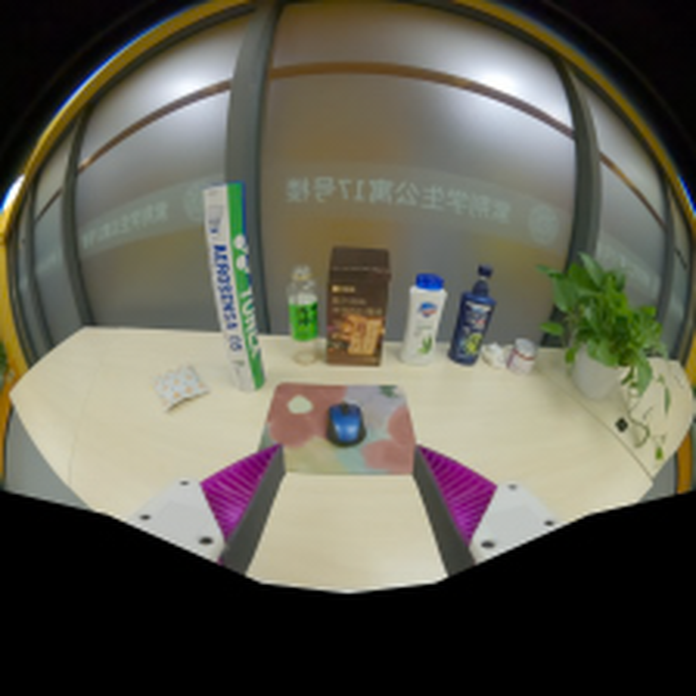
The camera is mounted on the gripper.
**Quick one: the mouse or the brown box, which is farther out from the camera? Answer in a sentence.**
I'd go with the brown box.

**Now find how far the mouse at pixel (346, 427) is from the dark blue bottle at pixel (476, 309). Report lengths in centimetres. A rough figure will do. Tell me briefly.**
roughly 37 cm

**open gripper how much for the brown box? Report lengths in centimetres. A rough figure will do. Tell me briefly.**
About 11 cm.

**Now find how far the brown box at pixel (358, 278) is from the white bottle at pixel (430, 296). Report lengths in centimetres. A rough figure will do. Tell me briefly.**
Straight line: 15 cm.

